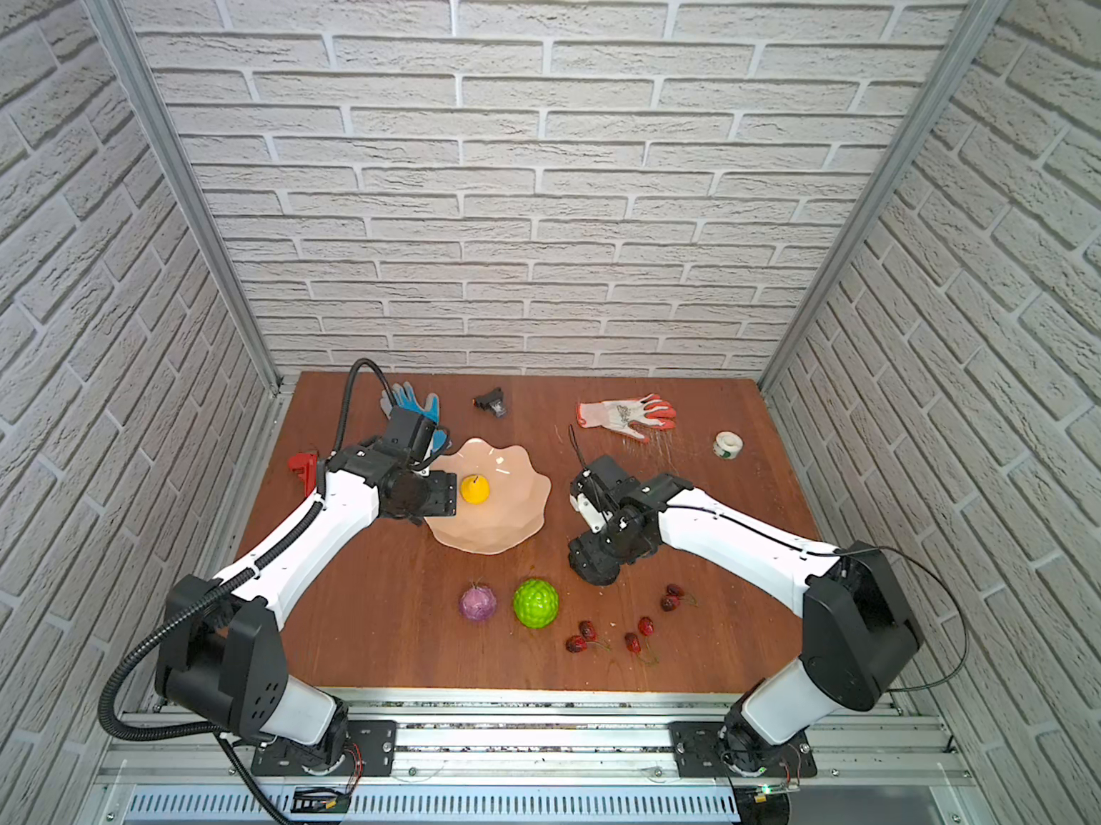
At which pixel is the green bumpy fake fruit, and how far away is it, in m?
(536, 602), 0.832 m
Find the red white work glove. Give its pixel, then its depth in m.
(621, 416), 1.179 m
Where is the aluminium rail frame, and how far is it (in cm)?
(454, 772), 74.3 cm
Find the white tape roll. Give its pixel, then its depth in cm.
(726, 443), 111.0 cm
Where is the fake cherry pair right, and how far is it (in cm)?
(673, 593), 89.6 cm
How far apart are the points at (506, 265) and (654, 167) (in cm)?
32.2
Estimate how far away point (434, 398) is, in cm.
118.4
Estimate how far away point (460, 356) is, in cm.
123.2
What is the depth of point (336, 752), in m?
0.68
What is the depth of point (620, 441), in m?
1.14
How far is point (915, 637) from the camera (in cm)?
47.7
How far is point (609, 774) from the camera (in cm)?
74.6
